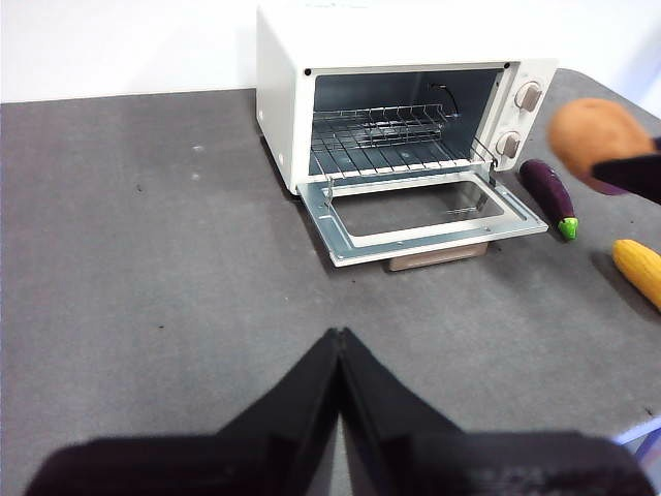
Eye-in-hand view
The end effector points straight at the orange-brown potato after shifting 20.1 centimeters right and 2.7 centimeters up.
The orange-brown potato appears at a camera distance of 37.4 centimeters.
